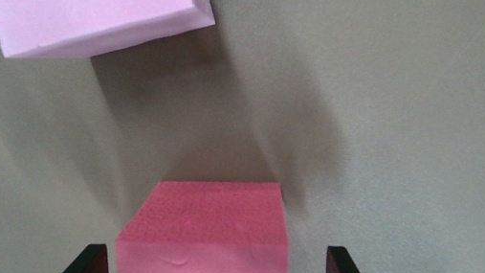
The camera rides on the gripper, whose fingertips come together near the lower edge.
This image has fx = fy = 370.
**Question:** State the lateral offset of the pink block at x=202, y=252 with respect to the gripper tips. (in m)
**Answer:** 0.002 m to the left

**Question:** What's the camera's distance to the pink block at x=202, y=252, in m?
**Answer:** about 0.123 m

